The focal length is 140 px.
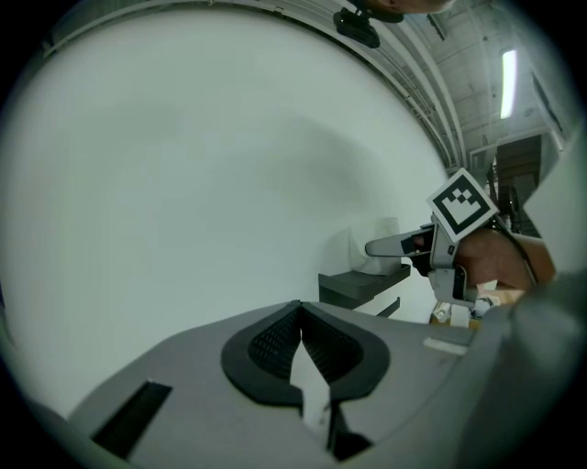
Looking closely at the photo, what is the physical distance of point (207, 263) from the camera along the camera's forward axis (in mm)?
170

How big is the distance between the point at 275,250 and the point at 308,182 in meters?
0.135

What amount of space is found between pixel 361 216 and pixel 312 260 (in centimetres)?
16.2

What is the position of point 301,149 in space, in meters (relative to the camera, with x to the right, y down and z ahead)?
(0.013, -0.163, 0.242)

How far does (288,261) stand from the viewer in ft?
0.718

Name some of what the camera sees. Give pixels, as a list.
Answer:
- dark shelf (362, 284)

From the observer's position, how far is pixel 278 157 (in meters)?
0.221

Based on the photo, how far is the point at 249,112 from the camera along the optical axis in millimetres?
201

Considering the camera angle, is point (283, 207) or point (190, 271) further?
point (283, 207)

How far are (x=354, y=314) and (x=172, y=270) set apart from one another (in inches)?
8.43

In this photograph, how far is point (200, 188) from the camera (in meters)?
0.169

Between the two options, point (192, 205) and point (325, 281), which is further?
point (325, 281)

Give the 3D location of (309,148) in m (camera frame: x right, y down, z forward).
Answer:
(0.030, -0.171, 0.250)

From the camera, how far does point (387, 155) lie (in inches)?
15.54

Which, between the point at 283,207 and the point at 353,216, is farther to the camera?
the point at 353,216

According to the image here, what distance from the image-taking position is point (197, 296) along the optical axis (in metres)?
0.160

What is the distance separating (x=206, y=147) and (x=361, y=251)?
0.318 m

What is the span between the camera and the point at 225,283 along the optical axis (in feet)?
0.583
